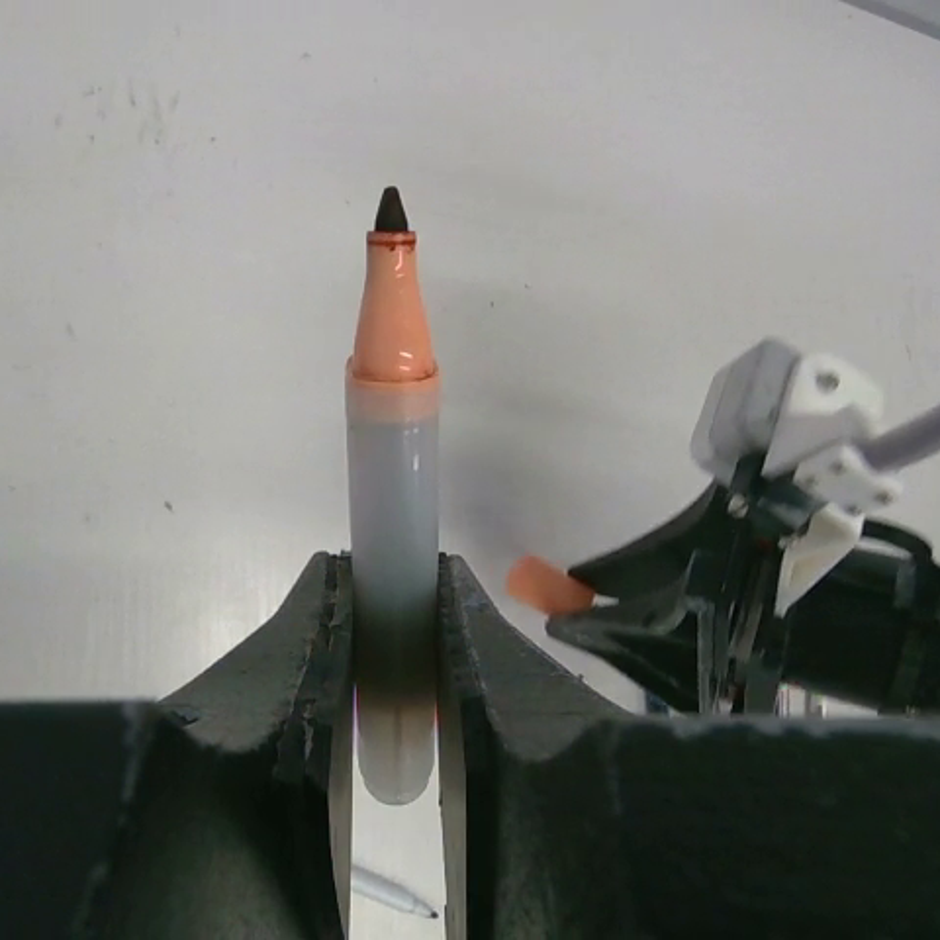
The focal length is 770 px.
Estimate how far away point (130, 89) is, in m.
0.378
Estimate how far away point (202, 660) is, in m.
0.346
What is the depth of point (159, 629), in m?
0.341
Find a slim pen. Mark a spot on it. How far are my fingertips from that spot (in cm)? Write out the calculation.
Where the fingertips would meet: at (400, 571), depth ≈ 14.9 cm
Slim pen: at (392, 373), depth ≈ 10.8 cm
Ahead = object depth - fingertip depth = 10.8 - 14.9 = -4.1 cm
Right of the fingertips ≈ -0.1 cm
Down from the fingertips ≈ -3.3 cm
Straight-line distance = sqrt(ahead^2 + right^2 + down^2) = sqrt((-4.1)^2 + (-0.1)^2 + (-3.3)^2) = 5.3 cm
